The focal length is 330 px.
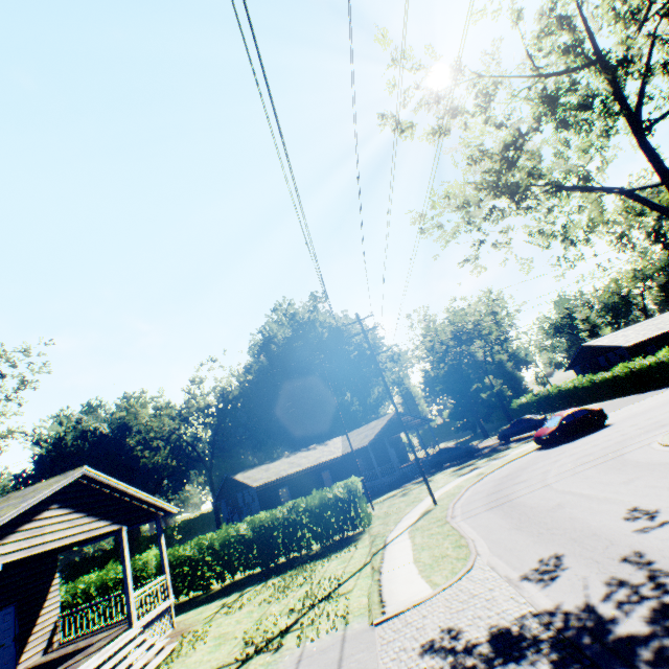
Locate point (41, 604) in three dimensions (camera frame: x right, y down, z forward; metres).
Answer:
(-12.42, 11.45, 14.17)

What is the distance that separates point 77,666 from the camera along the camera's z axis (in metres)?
10.4

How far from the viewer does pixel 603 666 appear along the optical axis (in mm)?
4770

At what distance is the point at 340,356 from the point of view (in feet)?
186

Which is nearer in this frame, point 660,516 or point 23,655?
point 660,516

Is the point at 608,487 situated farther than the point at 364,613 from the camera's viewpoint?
Yes

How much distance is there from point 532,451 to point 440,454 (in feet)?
33.6

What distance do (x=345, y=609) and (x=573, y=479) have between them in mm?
10457

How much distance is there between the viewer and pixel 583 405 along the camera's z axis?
40375mm

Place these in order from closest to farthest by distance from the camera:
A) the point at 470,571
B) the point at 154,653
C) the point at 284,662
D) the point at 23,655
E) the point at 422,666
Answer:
the point at 422,666, the point at 284,662, the point at 470,571, the point at 154,653, the point at 23,655

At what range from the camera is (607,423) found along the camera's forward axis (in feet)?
74.4

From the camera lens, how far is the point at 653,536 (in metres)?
7.50

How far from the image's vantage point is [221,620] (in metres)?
12.9

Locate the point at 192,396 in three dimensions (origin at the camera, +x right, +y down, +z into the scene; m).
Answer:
(-19.00, 8.34, 44.88)

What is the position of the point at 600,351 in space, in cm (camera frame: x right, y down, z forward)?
(3303, 214, 4153)

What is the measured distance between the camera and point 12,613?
13086 millimetres

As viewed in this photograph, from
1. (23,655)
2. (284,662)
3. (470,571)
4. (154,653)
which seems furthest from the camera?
(23,655)

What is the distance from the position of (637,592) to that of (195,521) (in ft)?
302

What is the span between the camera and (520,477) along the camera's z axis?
57.0 feet

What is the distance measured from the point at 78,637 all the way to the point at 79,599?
22.3ft

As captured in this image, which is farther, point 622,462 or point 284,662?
point 622,462

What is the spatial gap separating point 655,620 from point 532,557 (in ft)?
11.9

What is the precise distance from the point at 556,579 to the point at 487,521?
5.82 meters
